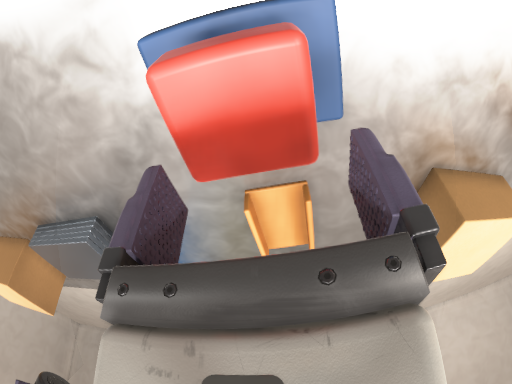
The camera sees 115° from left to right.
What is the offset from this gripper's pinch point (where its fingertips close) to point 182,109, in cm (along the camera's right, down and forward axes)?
(-4.2, -3.7, 0.2)

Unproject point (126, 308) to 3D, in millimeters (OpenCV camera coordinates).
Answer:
(-39, 35, 64)

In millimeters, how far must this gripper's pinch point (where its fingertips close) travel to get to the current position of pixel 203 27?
145

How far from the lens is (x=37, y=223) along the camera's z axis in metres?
0.437

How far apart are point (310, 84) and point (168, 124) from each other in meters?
0.084

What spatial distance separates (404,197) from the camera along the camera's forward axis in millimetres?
77

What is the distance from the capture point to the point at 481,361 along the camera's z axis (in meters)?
2.925

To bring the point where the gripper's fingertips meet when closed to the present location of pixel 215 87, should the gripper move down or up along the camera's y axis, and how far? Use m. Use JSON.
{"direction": "up", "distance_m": 0.045}

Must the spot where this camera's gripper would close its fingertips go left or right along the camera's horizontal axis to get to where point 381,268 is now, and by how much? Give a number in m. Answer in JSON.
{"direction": "right", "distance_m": 0.030}

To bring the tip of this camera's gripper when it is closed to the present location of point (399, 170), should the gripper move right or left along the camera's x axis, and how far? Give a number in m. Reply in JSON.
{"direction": "right", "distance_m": 0.053}

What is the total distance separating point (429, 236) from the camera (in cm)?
6.6

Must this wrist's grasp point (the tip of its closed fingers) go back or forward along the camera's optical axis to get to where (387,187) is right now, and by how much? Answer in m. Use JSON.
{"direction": "back", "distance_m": 0.048}

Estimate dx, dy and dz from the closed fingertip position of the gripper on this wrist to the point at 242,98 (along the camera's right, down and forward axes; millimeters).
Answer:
(-9, -40, -2)

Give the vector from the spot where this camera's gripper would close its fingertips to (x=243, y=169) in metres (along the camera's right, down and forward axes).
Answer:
(-0.010, -0.005, 0.035)

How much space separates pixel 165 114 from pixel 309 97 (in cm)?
8.1

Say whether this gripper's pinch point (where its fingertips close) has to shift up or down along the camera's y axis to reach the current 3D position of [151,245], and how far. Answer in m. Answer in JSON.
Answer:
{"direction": "down", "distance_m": 0.033}

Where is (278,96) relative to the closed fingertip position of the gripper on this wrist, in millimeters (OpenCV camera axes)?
(10, -41, -2)

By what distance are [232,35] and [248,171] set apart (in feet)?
0.283

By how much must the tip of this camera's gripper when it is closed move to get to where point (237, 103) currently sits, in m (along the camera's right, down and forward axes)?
(-0.011, -0.038, 0.001)

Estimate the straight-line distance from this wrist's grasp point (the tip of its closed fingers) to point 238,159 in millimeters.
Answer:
33
